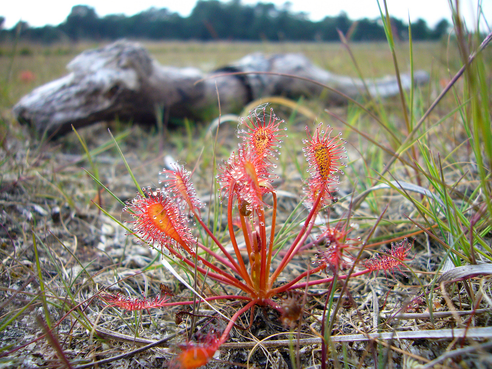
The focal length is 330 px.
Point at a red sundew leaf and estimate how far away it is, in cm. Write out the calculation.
Pixel: (323, 158)
Edge pixels: (321, 123), (324, 191)
Size in the image = sqrt((324 - 321)^2 + (191 - 123)^2) = 68 px
Physical size ≈ 1.7 cm
Depth = focal length * physical size / size in the image = 330 * 1.7 / 68 = 8.2 cm
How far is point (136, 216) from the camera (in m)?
0.084
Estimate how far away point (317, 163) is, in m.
0.082
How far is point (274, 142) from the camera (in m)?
0.086
